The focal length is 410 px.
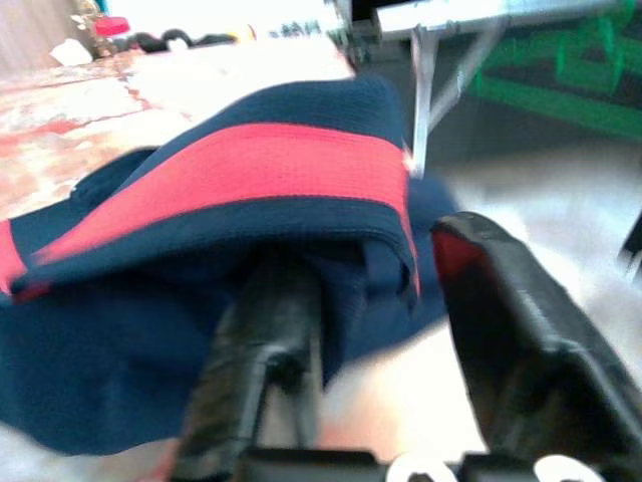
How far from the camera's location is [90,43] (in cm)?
110.8

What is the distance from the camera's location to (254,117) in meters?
0.095

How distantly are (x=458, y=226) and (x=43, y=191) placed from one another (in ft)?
1.350

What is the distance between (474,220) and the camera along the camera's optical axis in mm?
82

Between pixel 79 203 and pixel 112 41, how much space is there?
3.418ft

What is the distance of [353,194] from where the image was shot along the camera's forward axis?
0.077 m

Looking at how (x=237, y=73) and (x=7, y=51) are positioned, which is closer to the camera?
(x=237, y=73)

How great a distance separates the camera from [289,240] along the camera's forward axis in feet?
0.238

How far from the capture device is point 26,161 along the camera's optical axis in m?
0.432

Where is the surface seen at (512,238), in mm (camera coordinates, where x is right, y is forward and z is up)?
(36, 76, -1)

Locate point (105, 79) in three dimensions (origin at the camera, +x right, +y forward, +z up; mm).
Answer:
(-386, 713, 276)

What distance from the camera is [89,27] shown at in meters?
1.127

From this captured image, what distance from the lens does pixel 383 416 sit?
17.3 centimetres

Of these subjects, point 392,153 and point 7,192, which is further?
point 7,192

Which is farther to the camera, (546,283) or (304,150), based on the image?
(304,150)

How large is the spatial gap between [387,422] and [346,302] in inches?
4.76

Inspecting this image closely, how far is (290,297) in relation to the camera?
0.215 feet

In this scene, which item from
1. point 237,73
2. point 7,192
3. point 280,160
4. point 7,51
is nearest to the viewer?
point 280,160

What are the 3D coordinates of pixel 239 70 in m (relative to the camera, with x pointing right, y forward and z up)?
(-0.145, 0.701, 0.286)

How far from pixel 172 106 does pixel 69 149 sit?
0.497ft

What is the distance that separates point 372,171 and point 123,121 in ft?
1.746

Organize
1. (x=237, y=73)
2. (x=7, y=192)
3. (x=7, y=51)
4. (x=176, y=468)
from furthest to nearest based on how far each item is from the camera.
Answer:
(x=7, y=51), (x=237, y=73), (x=7, y=192), (x=176, y=468)
